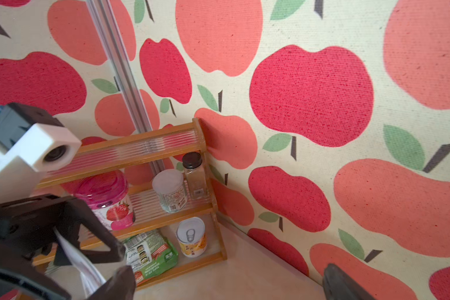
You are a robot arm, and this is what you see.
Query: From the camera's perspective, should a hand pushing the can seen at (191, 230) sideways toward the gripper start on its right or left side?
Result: left
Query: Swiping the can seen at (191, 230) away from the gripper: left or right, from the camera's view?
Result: left
